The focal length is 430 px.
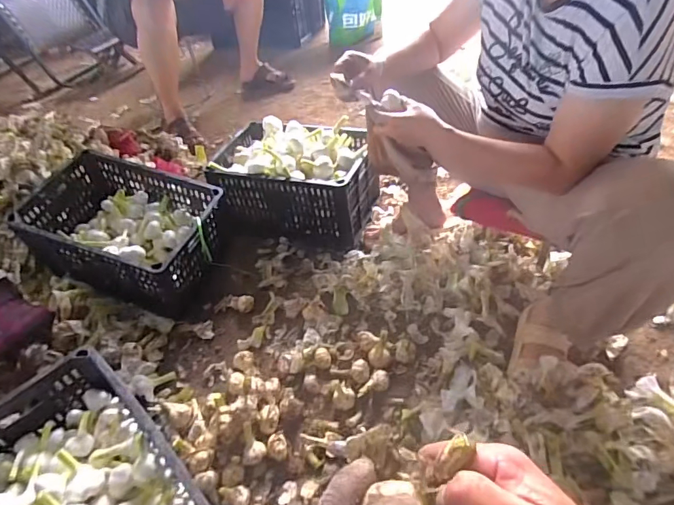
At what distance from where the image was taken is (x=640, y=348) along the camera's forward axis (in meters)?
0.927

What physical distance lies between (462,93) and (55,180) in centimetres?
105.4

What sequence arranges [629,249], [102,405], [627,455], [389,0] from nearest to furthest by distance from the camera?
[629,249] < [627,455] < [102,405] < [389,0]

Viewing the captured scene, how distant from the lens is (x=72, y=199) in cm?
119.6

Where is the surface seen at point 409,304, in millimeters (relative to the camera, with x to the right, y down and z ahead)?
(174, 124, 1025)

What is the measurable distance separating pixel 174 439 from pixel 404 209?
2.515 feet

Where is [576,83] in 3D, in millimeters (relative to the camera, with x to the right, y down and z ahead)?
(380, -268, 682)

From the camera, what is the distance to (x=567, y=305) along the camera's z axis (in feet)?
2.349

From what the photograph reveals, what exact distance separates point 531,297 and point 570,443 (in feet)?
1.142

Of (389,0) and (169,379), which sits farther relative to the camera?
(389,0)

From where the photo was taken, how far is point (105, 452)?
742 mm

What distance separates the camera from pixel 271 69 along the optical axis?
2.078 metres

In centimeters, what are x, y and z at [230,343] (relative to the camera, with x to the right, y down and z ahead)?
(-25.8, 22.0, 104.4)

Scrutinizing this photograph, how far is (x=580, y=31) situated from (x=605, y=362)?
25.16 inches

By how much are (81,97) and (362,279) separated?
2114 millimetres

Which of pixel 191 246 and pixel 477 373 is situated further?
pixel 191 246

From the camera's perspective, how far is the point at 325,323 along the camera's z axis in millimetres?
1046

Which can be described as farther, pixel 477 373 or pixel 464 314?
pixel 464 314

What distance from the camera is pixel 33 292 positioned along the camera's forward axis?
3.653 ft

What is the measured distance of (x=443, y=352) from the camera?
0.918 meters

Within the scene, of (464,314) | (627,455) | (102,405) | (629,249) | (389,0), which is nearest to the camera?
(629,249)

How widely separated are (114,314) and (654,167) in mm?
1132

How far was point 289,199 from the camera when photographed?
118.5cm
